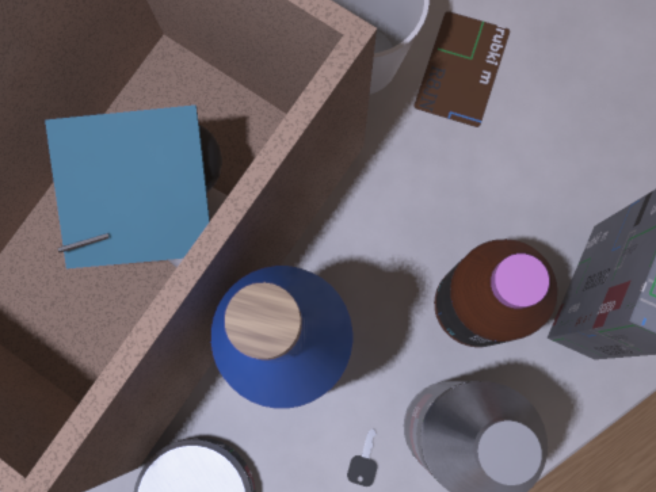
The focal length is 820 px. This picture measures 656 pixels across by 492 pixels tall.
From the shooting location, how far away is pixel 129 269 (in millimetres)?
630

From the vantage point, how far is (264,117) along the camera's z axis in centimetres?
64.8

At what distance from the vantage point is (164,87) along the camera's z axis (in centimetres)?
65.3

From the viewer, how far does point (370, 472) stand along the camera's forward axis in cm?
60.3

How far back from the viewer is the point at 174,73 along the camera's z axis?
0.655 m

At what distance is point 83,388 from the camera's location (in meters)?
0.615

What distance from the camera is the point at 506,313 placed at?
0.495 meters

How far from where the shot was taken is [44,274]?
0.630 m
